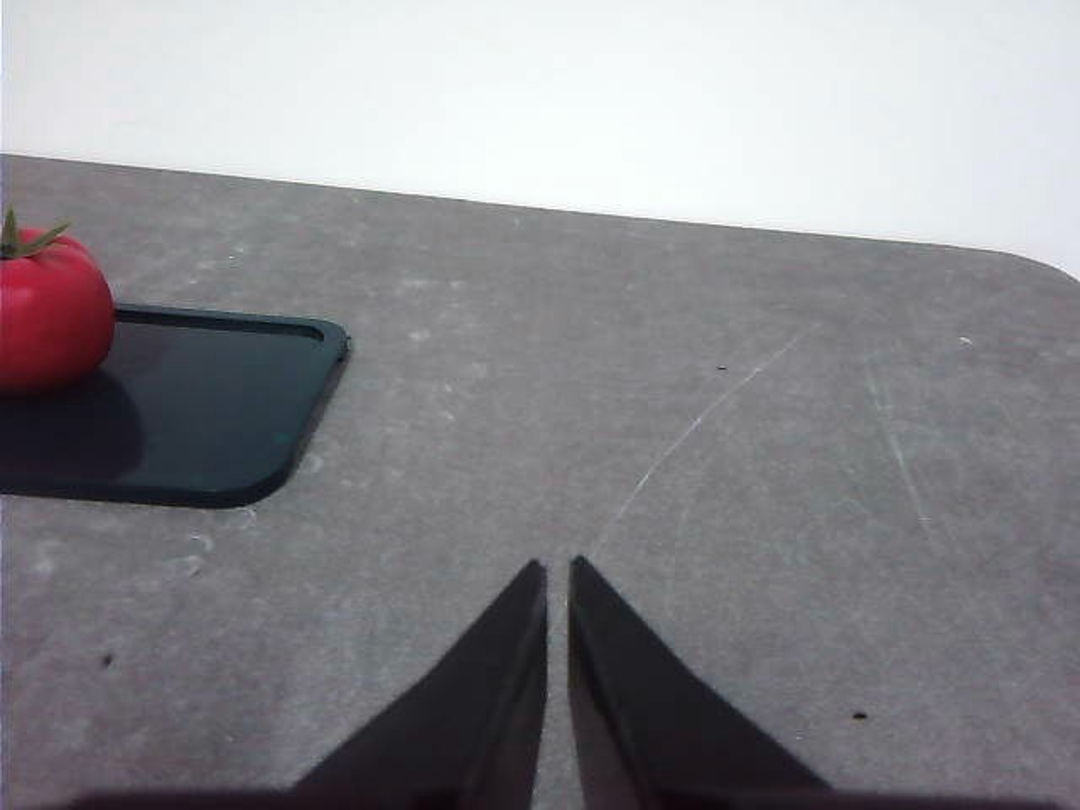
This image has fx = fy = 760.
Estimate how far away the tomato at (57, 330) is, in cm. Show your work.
True size ~ 7.5 cm
Edges: (57, 228), (57, 387)
Size in the image = 387 - 228 = 159 px
Depth = focal length * true size / size in the image = 760 * 7.5 / 159 = 35.8 cm
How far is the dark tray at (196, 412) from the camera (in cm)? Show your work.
True size ~ 12.8 cm
Edges: (34, 397), (314, 415)
Size in the image = sqrt((314 - 34)**2 + (415 - 397)**2) = 281 px
Depth = focal length * true size / size in the image = 760 * 12.8 / 281 = 34.6 cm
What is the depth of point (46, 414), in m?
0.35
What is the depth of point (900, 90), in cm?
66.8
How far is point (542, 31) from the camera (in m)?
0.64
